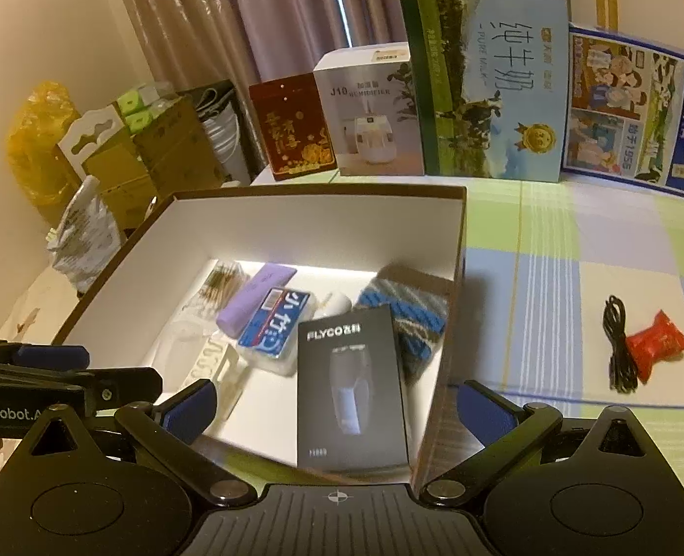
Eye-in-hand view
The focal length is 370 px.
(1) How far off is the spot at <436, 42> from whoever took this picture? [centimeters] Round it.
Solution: 37
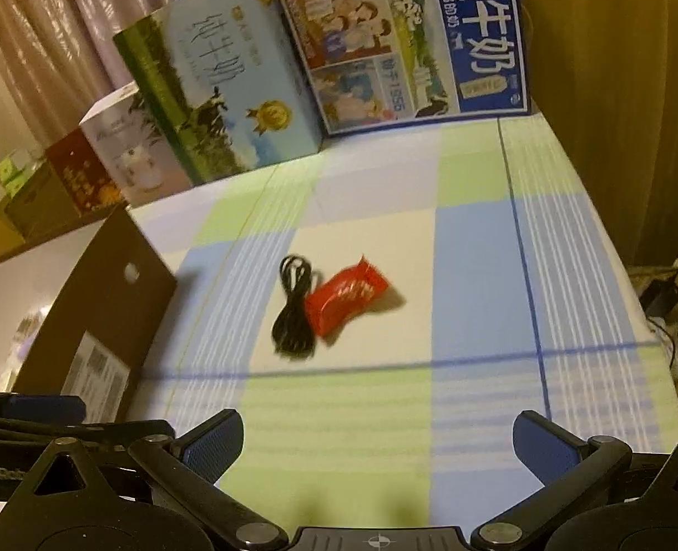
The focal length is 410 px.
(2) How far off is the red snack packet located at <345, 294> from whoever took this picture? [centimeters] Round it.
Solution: 32
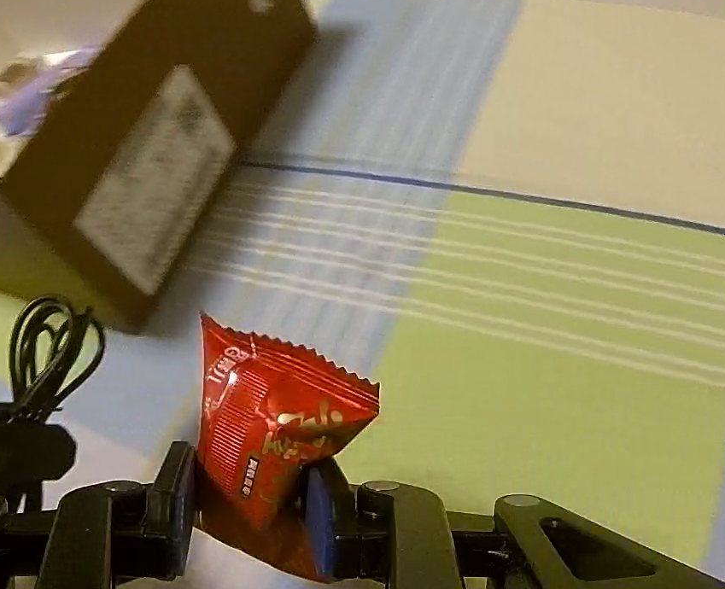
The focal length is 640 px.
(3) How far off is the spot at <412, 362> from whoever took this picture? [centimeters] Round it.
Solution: 27
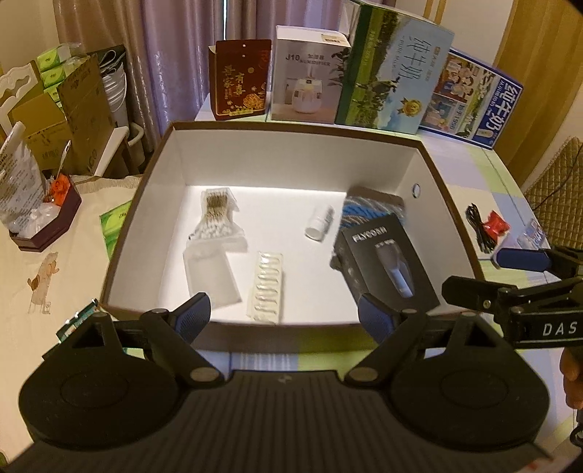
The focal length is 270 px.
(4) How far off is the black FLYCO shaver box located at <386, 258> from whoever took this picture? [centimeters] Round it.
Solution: 29
